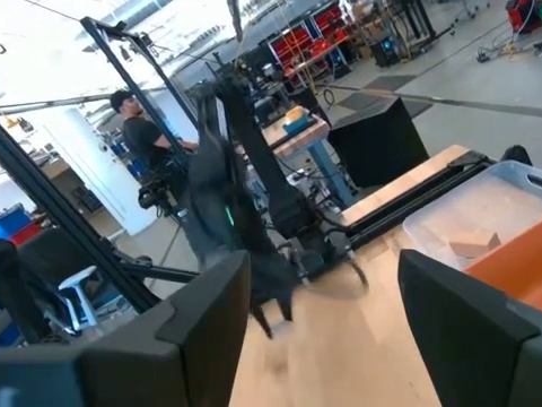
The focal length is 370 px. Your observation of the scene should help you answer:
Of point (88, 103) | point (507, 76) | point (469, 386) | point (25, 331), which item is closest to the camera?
point (469, 386)

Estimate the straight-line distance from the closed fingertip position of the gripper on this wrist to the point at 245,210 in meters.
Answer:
0.381

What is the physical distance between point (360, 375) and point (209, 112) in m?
0.445

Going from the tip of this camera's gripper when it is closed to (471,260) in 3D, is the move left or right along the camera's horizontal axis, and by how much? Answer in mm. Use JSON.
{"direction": "right", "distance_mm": 275}

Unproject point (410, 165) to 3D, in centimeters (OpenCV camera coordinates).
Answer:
(94.7, -25.7, 241.8)

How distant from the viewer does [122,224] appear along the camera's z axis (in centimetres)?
494.6

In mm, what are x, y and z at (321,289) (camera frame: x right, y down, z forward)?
(95, 162, 683)

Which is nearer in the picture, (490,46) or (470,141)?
(470,141)

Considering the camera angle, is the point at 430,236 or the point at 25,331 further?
the point at 25,331

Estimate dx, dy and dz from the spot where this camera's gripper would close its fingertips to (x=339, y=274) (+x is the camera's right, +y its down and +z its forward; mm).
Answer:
(113, 116, 581)

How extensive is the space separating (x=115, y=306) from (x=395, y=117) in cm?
230.6

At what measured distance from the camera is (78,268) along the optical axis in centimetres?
255.2

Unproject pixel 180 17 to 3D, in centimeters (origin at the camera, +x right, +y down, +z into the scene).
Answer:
(-109.6, -225.8, 448.9)

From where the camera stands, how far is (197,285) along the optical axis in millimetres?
80

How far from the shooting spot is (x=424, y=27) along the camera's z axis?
540.8cm

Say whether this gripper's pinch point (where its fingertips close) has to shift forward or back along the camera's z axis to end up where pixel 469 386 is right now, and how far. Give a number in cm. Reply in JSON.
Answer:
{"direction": "back", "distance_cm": 3.8}

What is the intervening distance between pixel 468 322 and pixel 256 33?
5.247 metres

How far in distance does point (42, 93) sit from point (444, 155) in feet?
15.028

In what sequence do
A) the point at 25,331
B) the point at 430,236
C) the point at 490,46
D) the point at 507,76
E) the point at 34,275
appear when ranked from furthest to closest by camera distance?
the point at 490,46 → the point at 507,76 → the point at 34,275 → the point at 25,331 → the point at 430,236

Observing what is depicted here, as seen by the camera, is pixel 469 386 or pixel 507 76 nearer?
pixel 469 386

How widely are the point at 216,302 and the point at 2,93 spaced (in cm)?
489.4

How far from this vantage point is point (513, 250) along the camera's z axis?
1.329 ft

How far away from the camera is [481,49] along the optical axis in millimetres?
4103

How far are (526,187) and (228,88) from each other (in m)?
0.510

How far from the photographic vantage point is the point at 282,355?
59.7cm

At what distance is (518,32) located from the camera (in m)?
3.698

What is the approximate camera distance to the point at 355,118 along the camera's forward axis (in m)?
2.598
